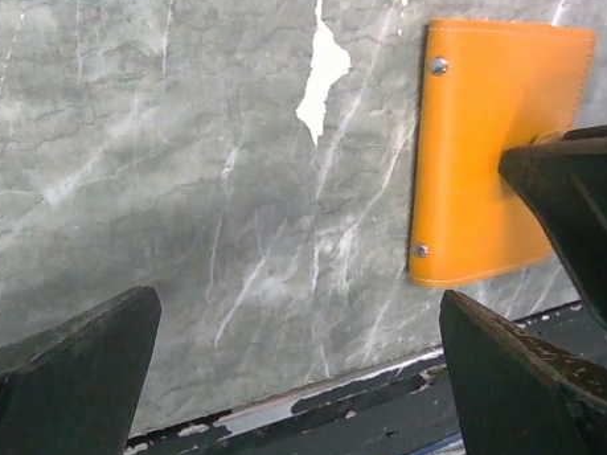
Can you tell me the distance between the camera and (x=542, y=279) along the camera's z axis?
277 millimetres

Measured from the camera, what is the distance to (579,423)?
0.069m

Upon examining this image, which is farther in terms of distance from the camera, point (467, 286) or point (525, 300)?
point (525, 300)

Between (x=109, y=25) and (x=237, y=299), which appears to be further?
(x=237, y=299)

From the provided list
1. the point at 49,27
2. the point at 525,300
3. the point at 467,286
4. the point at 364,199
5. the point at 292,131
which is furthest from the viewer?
the point at 525,300

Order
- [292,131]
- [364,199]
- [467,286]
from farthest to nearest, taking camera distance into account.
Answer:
[467,286]
[364,199]
[292,131]

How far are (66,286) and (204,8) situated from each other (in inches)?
3.68

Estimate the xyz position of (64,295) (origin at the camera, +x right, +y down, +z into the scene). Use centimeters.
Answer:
(-7.3, 2.1, 16.0)

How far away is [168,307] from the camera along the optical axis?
0.583 feet

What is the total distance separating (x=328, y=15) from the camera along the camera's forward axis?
0.570ft

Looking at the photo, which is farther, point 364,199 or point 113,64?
point 364,199

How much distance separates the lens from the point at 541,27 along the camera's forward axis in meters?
0.196

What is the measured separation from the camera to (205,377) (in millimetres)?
193

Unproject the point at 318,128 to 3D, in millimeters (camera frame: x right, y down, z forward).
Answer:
(5, -35, 184)

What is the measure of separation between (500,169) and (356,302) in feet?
0.261

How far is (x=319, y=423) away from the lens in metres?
0.228

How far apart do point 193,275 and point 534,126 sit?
14.7cm

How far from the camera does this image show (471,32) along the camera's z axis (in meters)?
0.183

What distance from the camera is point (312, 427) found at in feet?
0.742

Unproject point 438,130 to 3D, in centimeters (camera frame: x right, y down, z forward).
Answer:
(5.1, -3.7, 19.5)

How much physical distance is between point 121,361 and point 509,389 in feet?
0.285

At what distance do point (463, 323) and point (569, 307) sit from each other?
8.28 inches

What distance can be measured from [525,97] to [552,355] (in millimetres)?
136
